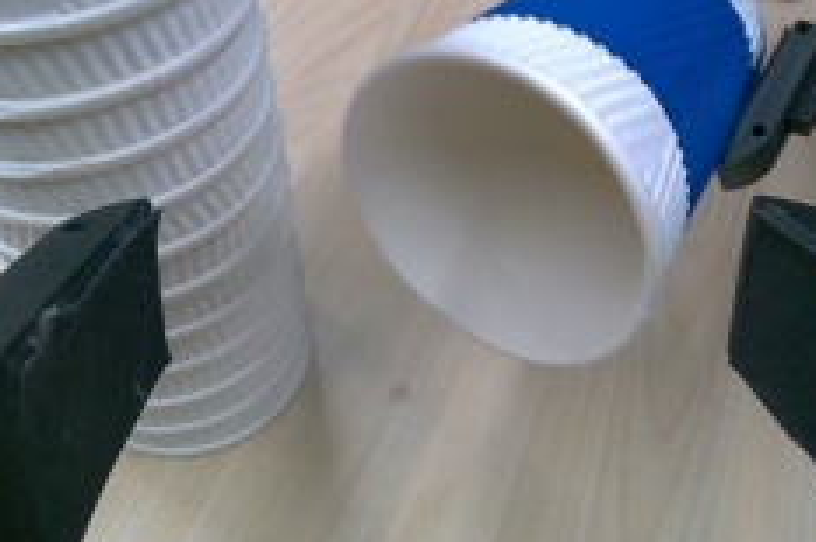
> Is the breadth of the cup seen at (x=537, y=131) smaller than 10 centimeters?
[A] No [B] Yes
[B]
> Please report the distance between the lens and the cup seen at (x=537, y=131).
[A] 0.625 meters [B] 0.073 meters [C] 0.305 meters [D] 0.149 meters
[D]
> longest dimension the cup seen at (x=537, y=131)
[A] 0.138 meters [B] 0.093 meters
[B]
